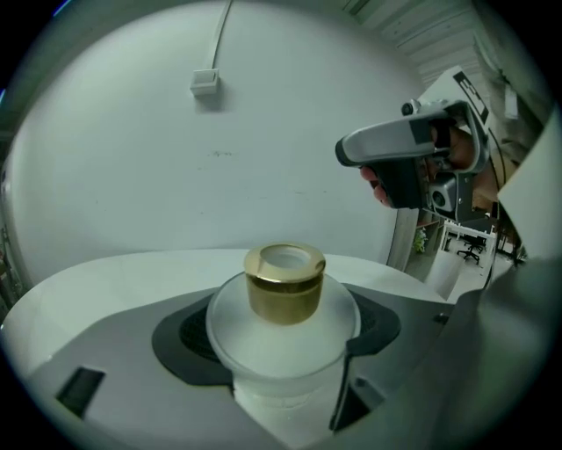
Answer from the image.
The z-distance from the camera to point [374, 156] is 8.5 cm.
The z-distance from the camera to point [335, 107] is 42.9 cm.
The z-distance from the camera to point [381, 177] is 11.3 cm.
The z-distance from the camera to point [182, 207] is 38.5 cm.
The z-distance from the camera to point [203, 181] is 38.5 cm.
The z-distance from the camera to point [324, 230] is 54.1 cm.
